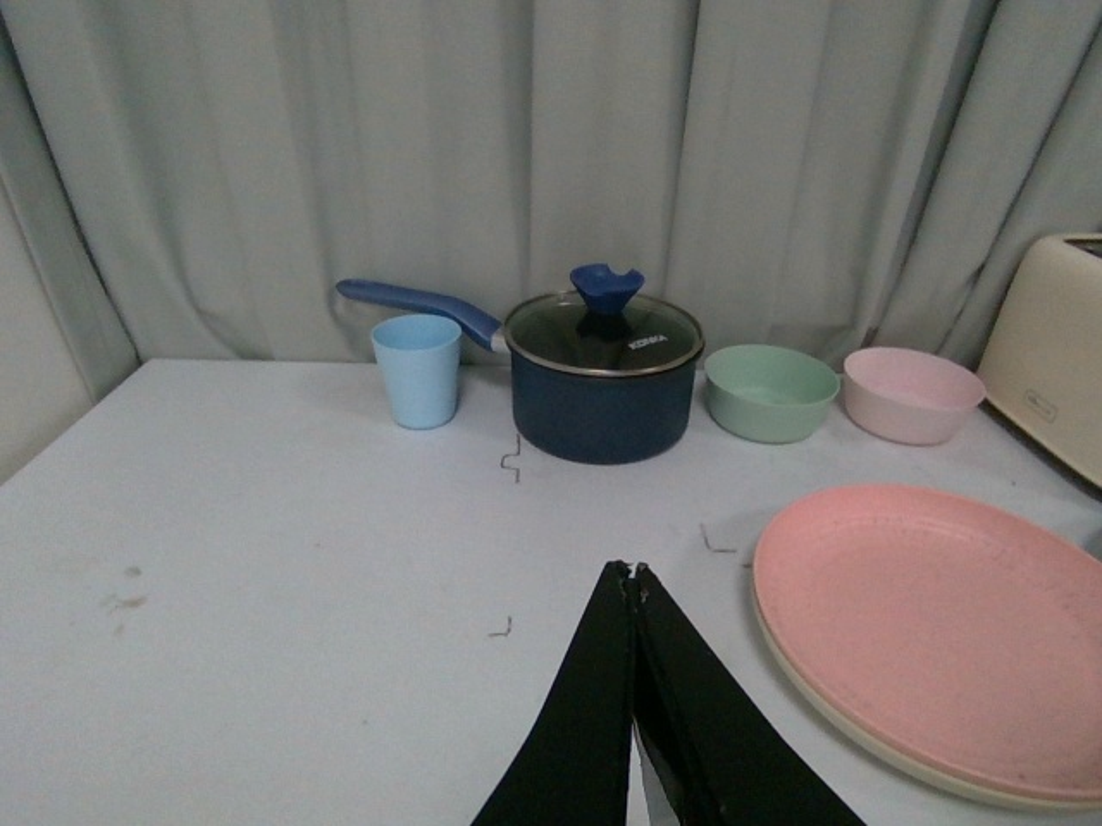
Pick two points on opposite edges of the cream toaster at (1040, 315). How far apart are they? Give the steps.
True size ~ 17.9 cm
Edge pixels: (1040, 240), (1040, 444)
Apparent size = 444 - 240 = 204 px
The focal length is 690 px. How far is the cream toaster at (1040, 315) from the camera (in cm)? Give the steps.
Depth = focal length * true size / apparent size = 690 * 17.9 / 204 = 60.5 cm
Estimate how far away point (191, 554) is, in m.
0.472
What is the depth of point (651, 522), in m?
0.509
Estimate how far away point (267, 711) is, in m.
0.368
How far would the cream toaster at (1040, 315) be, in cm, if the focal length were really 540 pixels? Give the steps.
Depth = focal length * true size / apparent size = 540 * 17.9 / 204 = 47.4 cm
